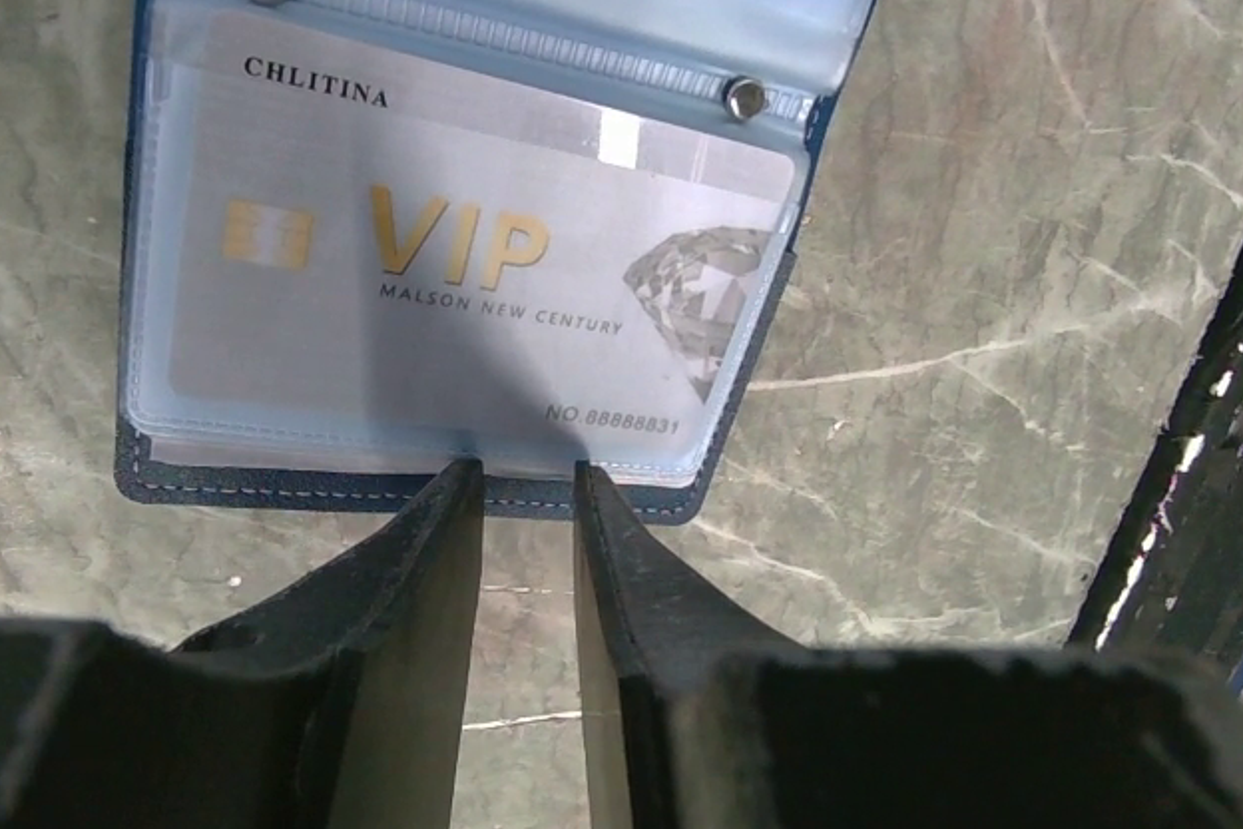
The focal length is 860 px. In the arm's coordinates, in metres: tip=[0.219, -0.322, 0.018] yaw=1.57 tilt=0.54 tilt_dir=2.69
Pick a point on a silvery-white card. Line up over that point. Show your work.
Silvery-white card: pixel (461, 256)
Where the gripper would land: (526, 480)
Offset right in the image ~ -0.010 m
Offset up in the image ~ 0.042 m
Image right, in the arm's axes = (cos(yaw), sin(yaw)) = (cos(1.57), sin(1.57)) = (0.001, 1.000)
Image up, in the arm's axes = (-sin(yaw), cos(yaw)) = (-1.000, 0.001)
Move = offset right * image right + offset up * image up = -0.010 * (0.001, 1.000) + 0.042 * (-1.000, 0.001) = (-0.042, -0.010) m
Target = tip + move = (0.219, -0.322) + (-0.042, -0.010) = (0.177, -0.332) m
Distance to move = sqrt((-0.042)**2 + (-0.010)**2) = 0.043 m
Lined up to begin with (within 0.02 m)? 0.043 >= 0.02, so no
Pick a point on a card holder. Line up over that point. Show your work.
Card holder: pixel (467, 184)
Where the gripper would land: (526, 480)
Offset right in the image ~ -0.009 m
Offset up in the image ~ 0.052 m
Image right, in the arm's axes = (cos(yaw), sin(yaw)) = (cos(1.57), sin(1.57)) = (0.001, 1.000)
Image up, in the arm's axes = (-sin(yaw), cos(yaw)) = (-1.000, 0.001)
Move = offset right * image right + offset up * image up = -0.009 * (0.001, 1.000) + 0.052 * (-1.000, 0.001) = (-0.052, -0.009) m
Target = tip + move = (0.219, -0.322) + (-0.052, -0.009) = (0.167, -0.331) m
Distance to move = sqrt((-0.052)**2 + (-0.009)**2) = 0.053 m
Lined up to begin with (within 0.02 m)? 0.053 >= 0.02, so no
